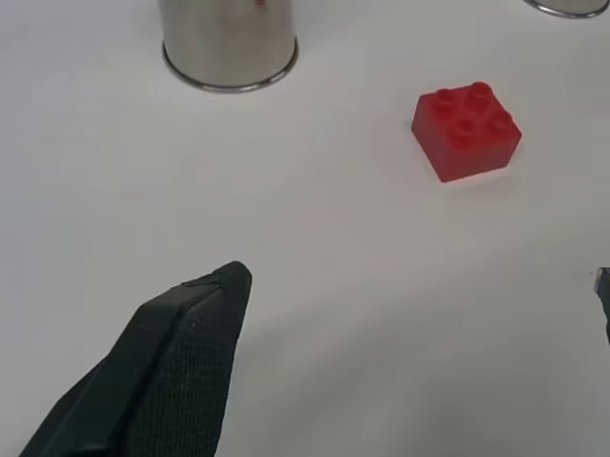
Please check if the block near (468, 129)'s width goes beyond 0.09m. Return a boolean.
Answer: false
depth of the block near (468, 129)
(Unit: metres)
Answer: approx. 0.201m
